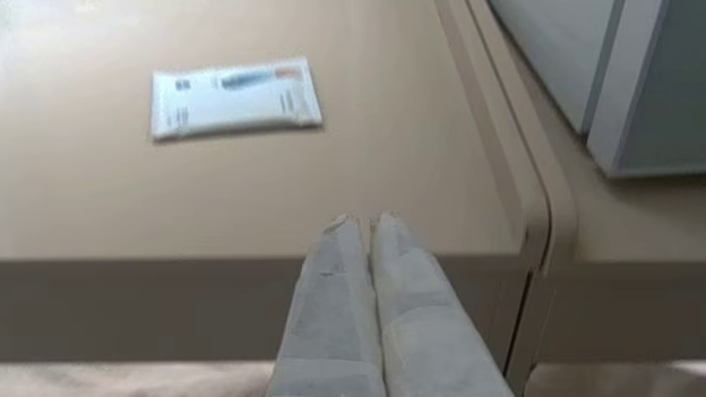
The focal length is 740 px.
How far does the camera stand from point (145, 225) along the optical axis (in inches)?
17.79

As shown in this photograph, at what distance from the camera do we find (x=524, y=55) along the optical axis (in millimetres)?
648

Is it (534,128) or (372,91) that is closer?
(534,128)

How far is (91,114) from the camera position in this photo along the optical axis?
0.558m

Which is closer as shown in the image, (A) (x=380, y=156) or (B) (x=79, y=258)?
(B) (x=79, y=258)

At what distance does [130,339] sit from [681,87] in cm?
37.3

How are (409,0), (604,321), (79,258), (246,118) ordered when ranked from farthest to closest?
(409,0), (246,118), (604,321), (79,258)

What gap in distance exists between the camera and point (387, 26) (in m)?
0.692

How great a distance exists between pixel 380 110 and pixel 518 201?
0.536ft

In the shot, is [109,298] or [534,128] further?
[534,128]

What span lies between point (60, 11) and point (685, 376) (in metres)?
0.692

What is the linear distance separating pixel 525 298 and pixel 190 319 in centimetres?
21.4

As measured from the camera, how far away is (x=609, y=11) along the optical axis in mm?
486

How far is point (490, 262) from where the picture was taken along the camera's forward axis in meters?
0.445

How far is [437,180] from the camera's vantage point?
1.632ft

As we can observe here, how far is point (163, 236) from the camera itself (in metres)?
0.444

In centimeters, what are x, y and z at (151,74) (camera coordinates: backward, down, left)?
(-61.4, -10.2, 16.9)

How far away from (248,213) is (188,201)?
0.041 meters

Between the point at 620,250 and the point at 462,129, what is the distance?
15.1 cm

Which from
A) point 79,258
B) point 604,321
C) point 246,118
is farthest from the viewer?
point 246,118

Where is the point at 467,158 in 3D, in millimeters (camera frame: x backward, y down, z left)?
(-520, -26, -77)

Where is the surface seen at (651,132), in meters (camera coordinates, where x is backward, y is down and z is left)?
(-0.473, -0.039, -0.182)

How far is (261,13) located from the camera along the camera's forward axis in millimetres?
715
